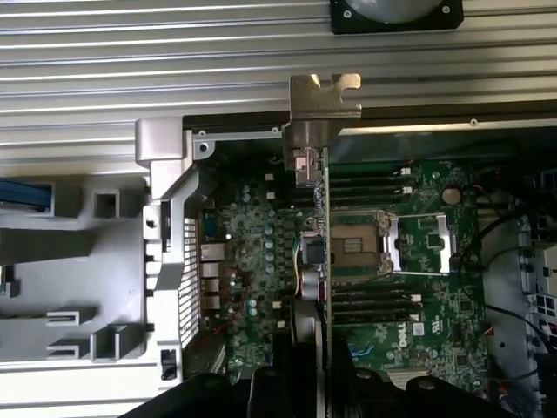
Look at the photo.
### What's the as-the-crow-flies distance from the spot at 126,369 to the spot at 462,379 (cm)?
About 37.6 centimeters apart.

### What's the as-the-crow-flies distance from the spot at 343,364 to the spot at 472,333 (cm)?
About 33.3 centimeters apart.

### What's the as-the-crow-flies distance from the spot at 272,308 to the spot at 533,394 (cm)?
About 28.9 centimeters apart.

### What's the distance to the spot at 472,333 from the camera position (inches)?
I'd estimate 14.7 inches.

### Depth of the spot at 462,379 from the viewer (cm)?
The spot at 462,379 sits about 36.9 centimeters away.

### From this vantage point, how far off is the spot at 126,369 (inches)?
Its depth is about 15.4 inches.

